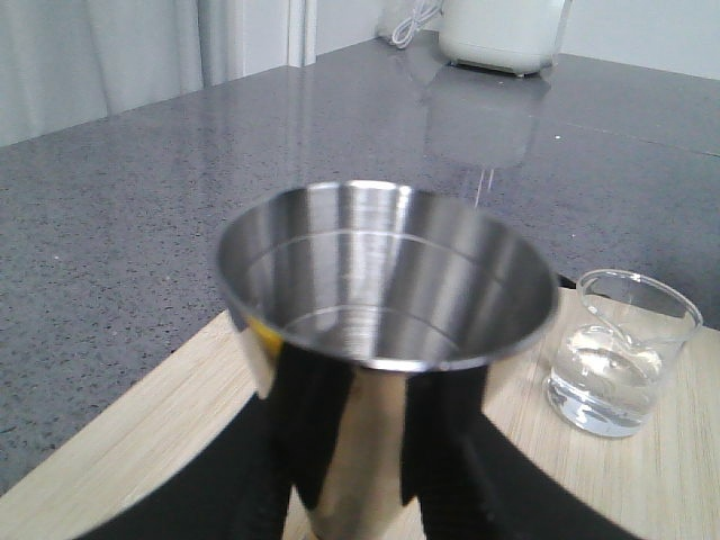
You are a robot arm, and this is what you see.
What's the spatial distance between the surface at (525, 381) and the surface at (217, 199)?
Answer:
28.7 centimeters
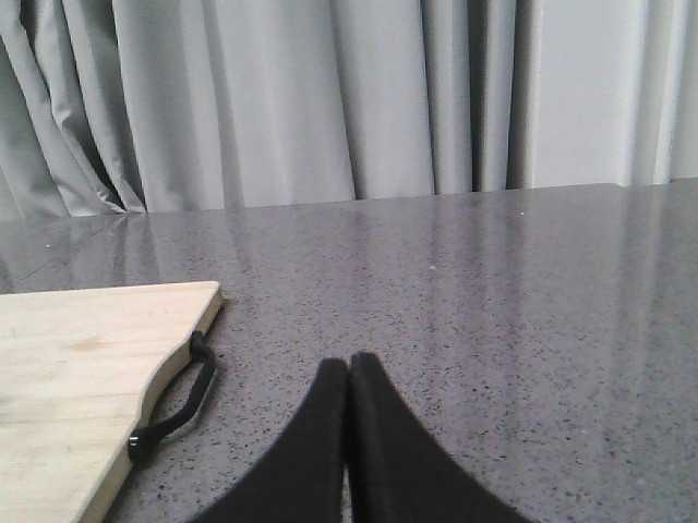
What's the spatial distance between the surface at (418, 288) and the surface at (645, 343)?
Answer:
16.7 centimeters
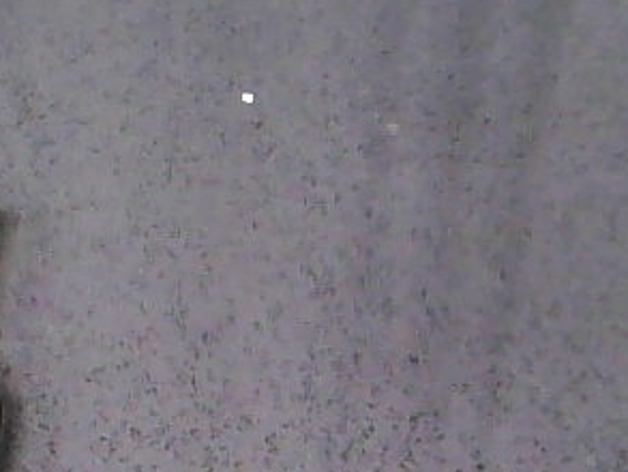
What's the spatial distance between the surface at (22, 327) and the surface at (341, 406)?
Answer:
12.7 centimeters
